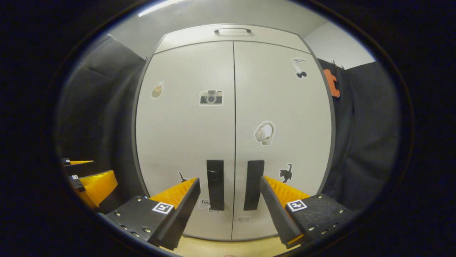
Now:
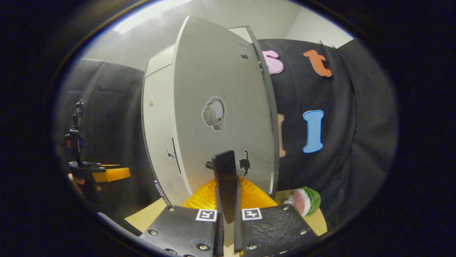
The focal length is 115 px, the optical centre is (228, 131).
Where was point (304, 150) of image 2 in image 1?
hidden
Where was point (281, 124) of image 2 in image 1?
hidden
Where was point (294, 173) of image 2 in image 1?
hidden
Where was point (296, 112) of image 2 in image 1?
hidden
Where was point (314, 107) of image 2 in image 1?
hidden
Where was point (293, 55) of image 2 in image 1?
hidden
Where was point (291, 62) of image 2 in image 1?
hidden
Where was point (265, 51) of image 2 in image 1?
hidden
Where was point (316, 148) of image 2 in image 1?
hidden
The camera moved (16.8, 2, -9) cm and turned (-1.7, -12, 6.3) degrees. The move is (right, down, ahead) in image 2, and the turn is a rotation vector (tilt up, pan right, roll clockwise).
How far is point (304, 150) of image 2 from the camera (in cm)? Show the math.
In image 1: hidden, so can't triangulate
Estimated depth ≈ 60.9 cm
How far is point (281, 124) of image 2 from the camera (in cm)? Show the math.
In image 1: hidden, so can't triangulate
Estimated depth ≈ 63.1 cm
